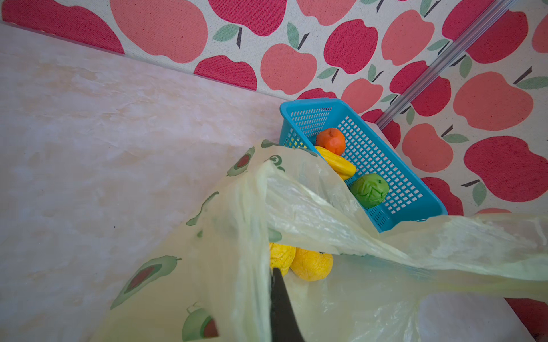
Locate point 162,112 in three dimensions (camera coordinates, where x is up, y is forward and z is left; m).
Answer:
(0.101, 0.374, 0.212)

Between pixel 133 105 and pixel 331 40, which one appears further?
pixel 331 40

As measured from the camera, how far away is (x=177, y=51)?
473 mm

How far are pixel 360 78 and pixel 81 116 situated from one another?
0.759 metres

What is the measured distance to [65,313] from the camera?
0.182 m

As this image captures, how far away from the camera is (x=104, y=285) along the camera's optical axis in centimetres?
20.4

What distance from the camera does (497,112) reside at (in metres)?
0.572

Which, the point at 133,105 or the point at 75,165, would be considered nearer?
the point at 75,165

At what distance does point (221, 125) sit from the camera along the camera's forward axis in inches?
16.68

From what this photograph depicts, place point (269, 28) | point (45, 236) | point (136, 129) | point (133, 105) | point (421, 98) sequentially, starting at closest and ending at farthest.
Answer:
point (45, 236)
point (136, 129)
point (133, 105)
point (269, 28)
point (421, 98)

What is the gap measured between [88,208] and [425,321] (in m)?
0.569

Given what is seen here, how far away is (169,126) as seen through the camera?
36.2 cm

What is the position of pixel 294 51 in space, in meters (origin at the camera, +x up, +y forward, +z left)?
(0.314, 0.550, -0.070)

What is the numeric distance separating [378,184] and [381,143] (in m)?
0.111

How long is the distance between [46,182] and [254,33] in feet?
1.585

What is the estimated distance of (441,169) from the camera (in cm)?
68.5

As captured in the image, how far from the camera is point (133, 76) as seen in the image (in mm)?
395

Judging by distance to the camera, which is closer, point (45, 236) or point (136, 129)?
point (45, 236)

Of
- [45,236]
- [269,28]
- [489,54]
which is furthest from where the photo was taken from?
[489,54]

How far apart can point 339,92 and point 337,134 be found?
350 millimetres

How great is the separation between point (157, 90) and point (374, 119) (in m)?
0.854

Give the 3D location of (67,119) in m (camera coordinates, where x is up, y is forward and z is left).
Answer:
(0.068, 0.288, 0.307)

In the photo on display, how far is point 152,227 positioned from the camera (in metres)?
0.253
